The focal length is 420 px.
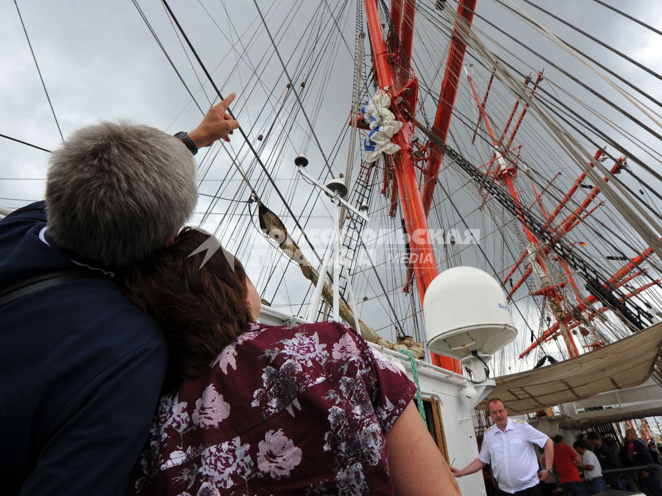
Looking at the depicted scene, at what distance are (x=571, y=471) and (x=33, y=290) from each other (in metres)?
6.22

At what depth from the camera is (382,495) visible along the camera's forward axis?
0.55 metres

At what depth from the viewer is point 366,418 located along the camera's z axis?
1.83 ft

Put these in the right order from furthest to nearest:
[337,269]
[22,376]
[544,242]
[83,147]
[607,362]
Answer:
1. [544,242]
2. [607,362]
3. [337,269]
4. [83,147]
5. [22,376]

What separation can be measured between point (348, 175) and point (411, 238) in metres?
1.68

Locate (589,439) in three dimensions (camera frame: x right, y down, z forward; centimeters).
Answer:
(464, 344, 750)

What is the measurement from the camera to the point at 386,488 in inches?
21.7

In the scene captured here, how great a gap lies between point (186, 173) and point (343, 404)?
1.46 ft

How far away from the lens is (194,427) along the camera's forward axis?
0.57m

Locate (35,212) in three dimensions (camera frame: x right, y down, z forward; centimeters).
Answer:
(-54, -6, 76)

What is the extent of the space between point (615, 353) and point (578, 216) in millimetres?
1875

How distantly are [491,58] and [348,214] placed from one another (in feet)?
9.46

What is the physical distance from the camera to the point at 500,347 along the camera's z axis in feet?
13.9

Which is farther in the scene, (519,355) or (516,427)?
(519,355)

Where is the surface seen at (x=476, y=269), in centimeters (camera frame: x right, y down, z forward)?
(159, 23, 455)

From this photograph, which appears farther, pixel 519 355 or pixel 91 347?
pixel 519 355

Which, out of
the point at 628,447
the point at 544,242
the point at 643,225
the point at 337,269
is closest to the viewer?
the point at 643,225

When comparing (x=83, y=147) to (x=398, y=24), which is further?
(x=398, y=24)

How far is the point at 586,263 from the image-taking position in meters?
5.37

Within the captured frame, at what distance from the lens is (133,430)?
1.67ft

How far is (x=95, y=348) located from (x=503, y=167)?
1956 centimetres

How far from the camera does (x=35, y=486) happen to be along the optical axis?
0.46m

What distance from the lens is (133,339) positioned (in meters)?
0.56
